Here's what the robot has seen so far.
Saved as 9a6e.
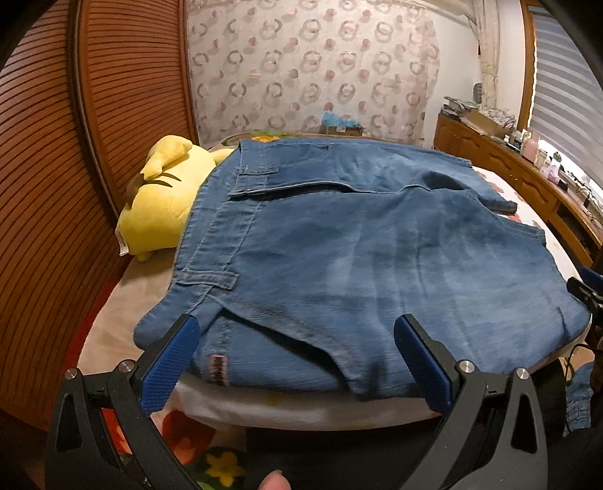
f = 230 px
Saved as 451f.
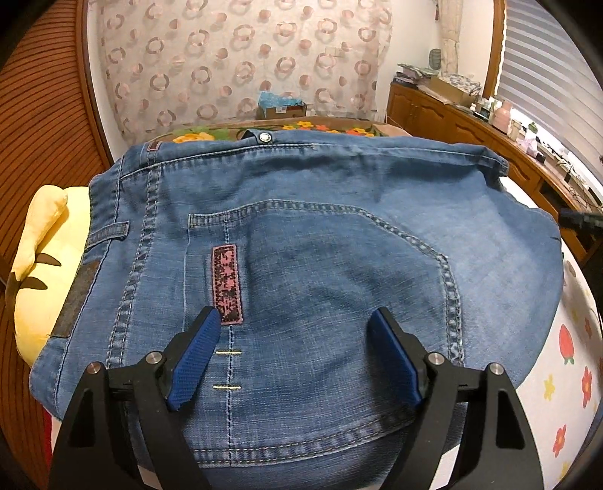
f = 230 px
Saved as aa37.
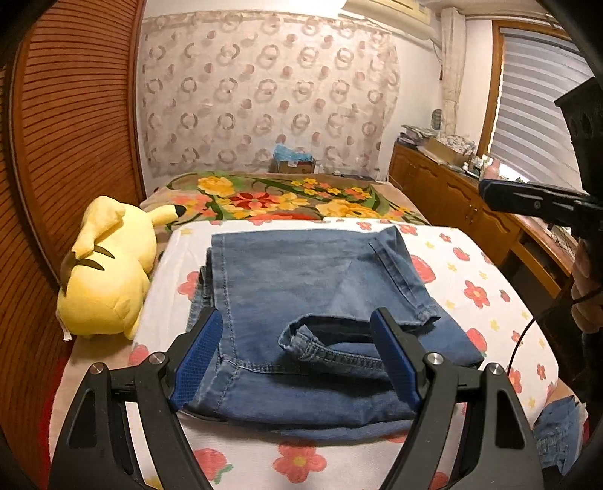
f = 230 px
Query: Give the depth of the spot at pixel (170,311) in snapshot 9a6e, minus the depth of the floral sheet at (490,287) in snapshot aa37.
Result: -18.6 centimeters
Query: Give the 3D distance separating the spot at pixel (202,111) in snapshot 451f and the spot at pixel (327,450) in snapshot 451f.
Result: ~192.0 centimeters
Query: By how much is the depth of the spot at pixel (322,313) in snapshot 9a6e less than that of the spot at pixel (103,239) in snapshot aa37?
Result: 25.5 centimeters
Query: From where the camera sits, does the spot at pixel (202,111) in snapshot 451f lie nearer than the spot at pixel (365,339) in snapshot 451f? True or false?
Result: false
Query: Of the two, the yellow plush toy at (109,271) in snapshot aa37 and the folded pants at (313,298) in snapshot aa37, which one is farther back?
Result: the yellow plush toy
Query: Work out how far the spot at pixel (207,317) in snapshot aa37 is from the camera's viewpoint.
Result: ~9.7 centimeters
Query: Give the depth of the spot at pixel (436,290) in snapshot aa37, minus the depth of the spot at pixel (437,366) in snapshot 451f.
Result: 25.7 centimeters
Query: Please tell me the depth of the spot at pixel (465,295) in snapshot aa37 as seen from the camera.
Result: ~31.5 centimeters
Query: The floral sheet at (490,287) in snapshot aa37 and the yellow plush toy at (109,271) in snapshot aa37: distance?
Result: ~76.5 centimeters
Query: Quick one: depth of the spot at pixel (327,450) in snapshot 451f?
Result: ~6.7 centimeters
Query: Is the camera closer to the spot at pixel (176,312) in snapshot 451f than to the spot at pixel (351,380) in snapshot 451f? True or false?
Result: false
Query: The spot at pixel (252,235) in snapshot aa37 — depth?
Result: ~28.1 centimeters
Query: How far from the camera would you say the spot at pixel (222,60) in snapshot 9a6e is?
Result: ~139.7 centimeters
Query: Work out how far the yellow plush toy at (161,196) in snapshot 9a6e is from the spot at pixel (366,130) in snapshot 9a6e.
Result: ~197.7 centimeters
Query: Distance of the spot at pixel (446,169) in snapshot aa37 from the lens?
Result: ~140.0 centimeters
